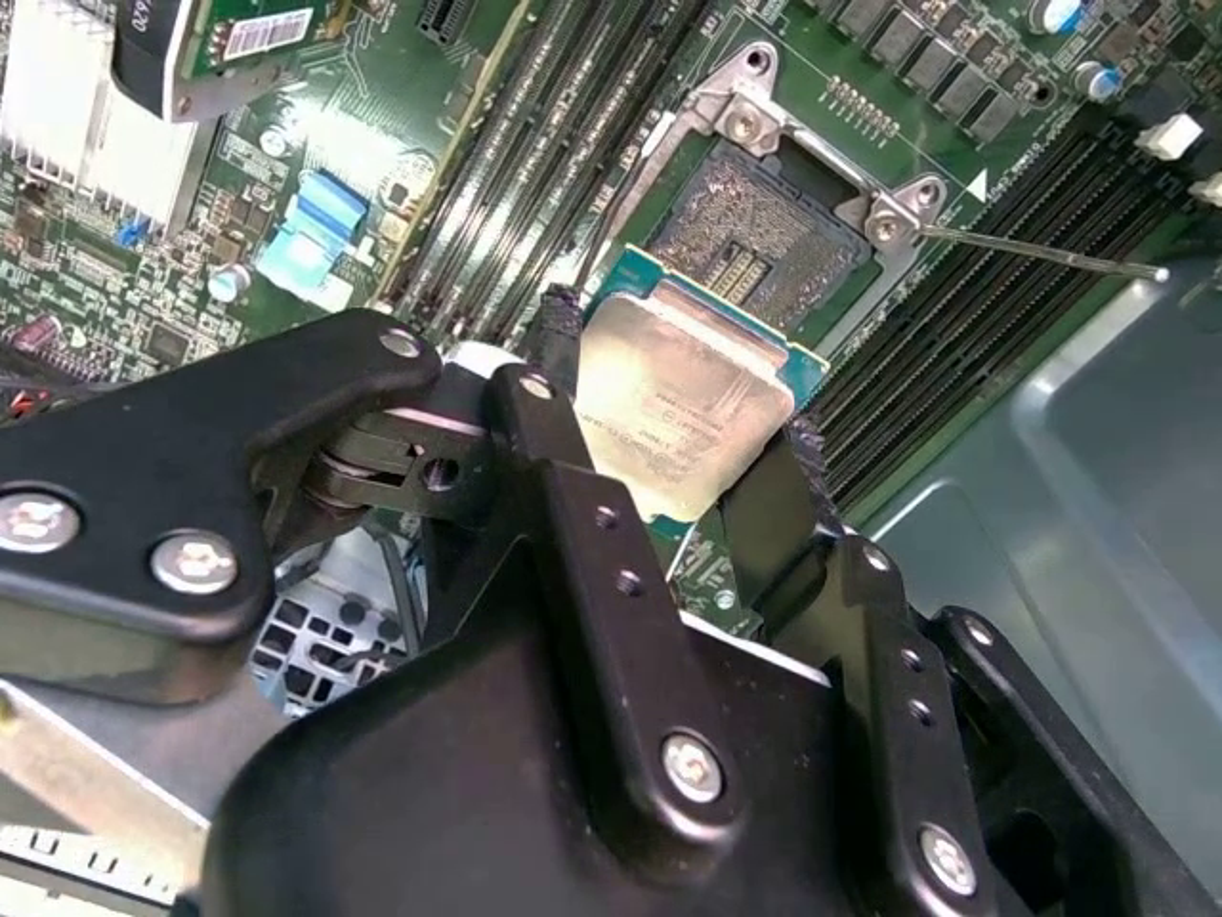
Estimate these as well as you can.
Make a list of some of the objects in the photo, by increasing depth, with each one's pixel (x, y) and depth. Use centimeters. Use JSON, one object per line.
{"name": "metal CPU socket", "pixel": [676, 398], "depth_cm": 14.3}
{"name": "green computer motherboard", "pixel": [436, 167], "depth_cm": 19.8}
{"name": "metal CPU socket", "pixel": [737, 228], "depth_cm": 20.0}
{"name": "black memory slot", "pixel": [948, 344], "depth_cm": 21.7}

